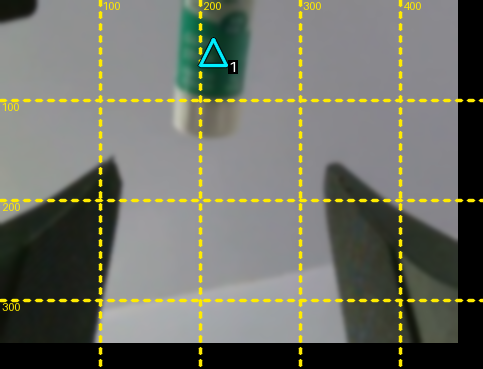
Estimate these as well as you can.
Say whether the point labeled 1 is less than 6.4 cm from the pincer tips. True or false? true
